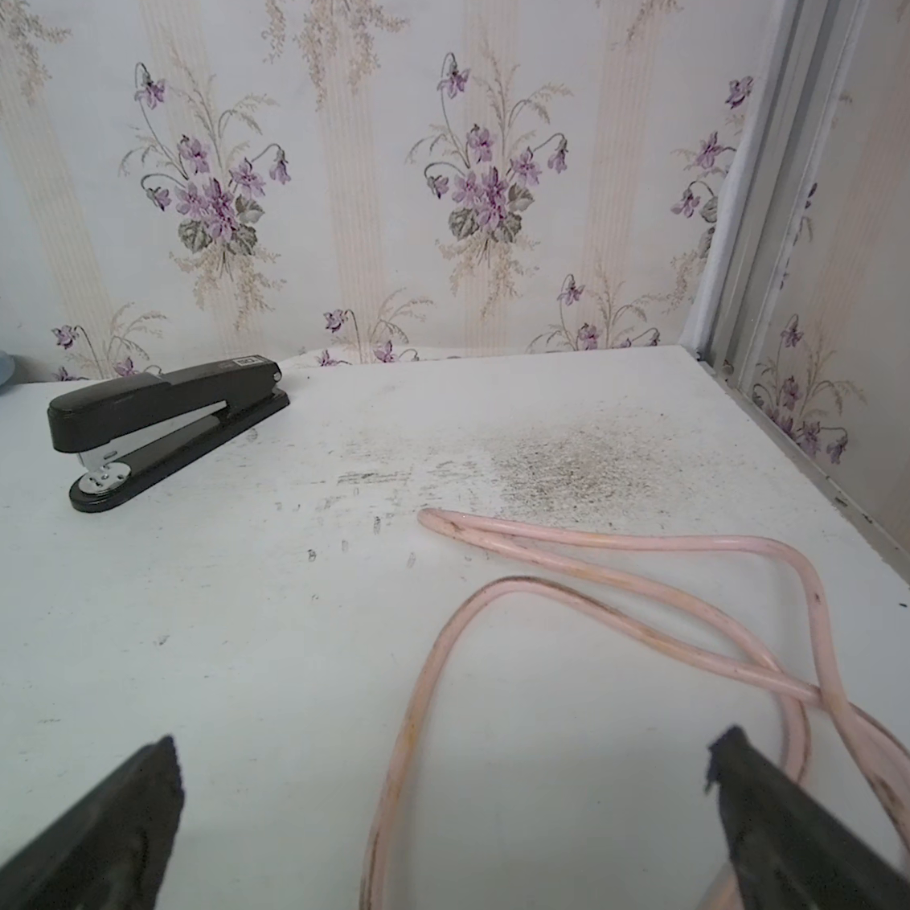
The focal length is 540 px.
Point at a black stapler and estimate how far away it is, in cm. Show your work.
Location: (140, 424)
Opposite edges: (77, 454), (281, 389)
Apparent size = sqrt((281 - 77)^2 + (454 - 389)^2) = 214 px
True size ≈ 14.1 cm
Distance from the camera = focal length * true size / apparent size = 540 * 14.1 / 214 = 35.6 cm
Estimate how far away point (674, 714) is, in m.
0.217
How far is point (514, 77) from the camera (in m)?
0.405
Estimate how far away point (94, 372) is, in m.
0.486
